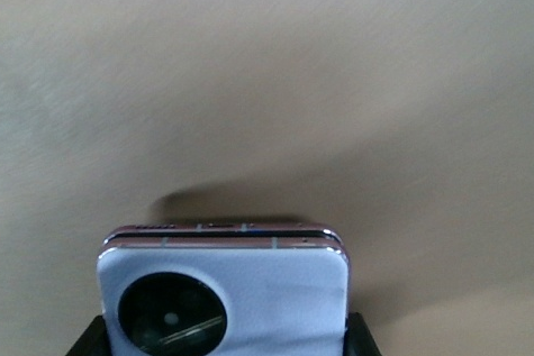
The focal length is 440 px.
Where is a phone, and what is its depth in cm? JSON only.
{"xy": [224, 329], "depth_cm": 13.0}
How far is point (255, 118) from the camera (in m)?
0.140
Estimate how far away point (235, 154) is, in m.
0.144
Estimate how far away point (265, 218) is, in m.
0.151
